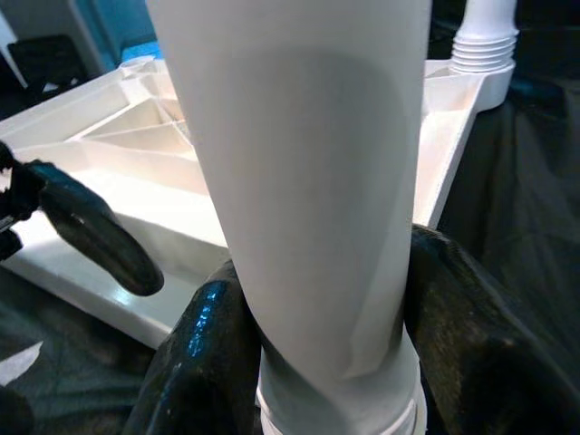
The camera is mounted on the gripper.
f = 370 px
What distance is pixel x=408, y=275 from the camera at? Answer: About 2.9 in from the camera.
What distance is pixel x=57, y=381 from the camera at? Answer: About 7.1 in from the camera.
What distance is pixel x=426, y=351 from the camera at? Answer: About 2.7 in from the camera.
